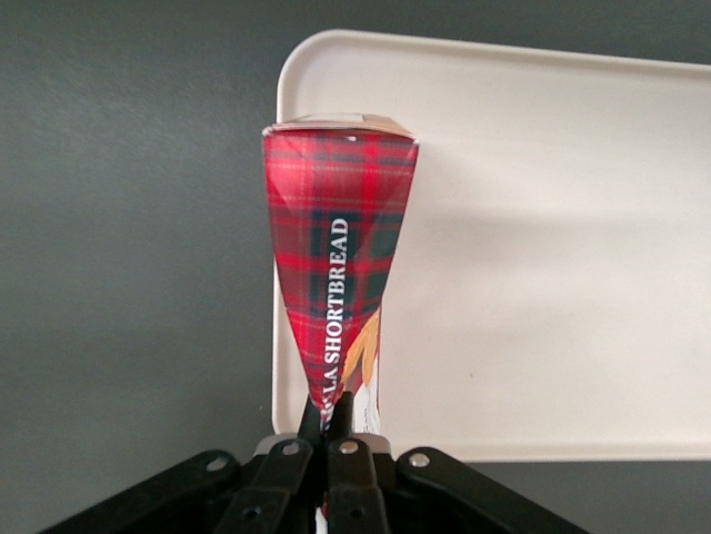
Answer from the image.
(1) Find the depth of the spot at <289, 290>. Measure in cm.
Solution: 12.3cm
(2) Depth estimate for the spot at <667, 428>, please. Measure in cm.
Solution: 32.6cm
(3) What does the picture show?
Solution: A black gripper is holding a red tartan shortbread package over the left side of a cream-colored tray on a dark grey-green surface.
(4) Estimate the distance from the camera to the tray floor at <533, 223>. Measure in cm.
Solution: 27.8cm
